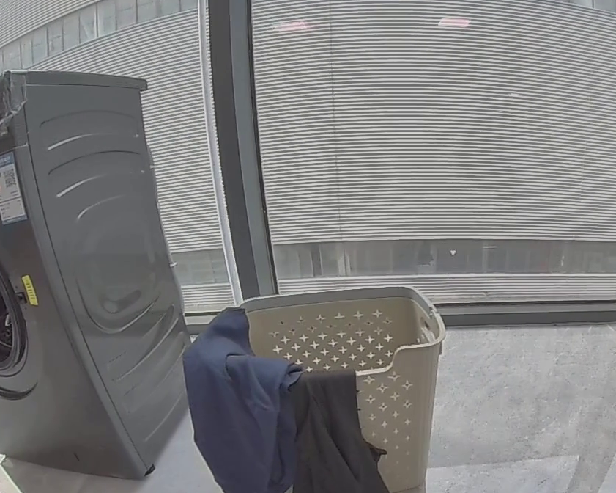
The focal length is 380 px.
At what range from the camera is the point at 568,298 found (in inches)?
48.71

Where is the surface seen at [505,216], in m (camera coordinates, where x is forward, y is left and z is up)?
(1.211, -0.668, 0.128)

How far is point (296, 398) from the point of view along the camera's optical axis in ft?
1.75

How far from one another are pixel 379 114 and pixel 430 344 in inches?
34.87

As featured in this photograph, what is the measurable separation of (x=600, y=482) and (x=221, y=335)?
80.7 cm

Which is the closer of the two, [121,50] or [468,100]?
[468,100]

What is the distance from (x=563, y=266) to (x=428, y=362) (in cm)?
102.0

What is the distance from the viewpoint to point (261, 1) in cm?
117.6

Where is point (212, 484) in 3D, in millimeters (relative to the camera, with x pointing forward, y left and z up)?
(738, 233, -499)

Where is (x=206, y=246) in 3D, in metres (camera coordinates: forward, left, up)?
(1.425, 0.367, 0.008)

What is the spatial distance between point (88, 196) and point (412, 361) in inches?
26.42

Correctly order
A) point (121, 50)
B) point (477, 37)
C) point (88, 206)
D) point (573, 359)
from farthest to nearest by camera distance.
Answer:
point (121, 50)
point (477, 37)
point (573, 359)
point (88, 206)

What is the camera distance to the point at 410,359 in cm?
53.7

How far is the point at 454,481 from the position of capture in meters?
0.63

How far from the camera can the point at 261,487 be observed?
51.6cm

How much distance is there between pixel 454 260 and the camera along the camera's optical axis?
1.29 metres

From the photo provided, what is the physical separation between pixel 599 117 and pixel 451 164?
21.82 inches

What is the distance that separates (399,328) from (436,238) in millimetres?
605

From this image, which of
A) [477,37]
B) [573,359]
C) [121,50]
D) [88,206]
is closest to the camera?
[88,206]

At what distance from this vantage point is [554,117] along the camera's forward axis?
1087 mm

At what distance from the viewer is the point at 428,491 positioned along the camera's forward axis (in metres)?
0.62

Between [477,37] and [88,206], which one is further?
[477,37]

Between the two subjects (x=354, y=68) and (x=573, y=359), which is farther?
(x=354, y=68)
